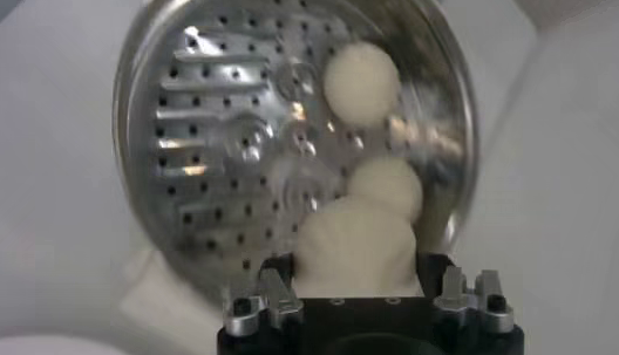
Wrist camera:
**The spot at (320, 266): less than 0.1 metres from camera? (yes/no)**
No

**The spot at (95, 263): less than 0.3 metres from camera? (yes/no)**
No

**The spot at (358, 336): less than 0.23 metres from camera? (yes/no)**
Yes

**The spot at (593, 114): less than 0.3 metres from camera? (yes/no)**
No

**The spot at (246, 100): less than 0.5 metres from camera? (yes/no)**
Yes

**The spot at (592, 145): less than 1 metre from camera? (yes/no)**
Yes

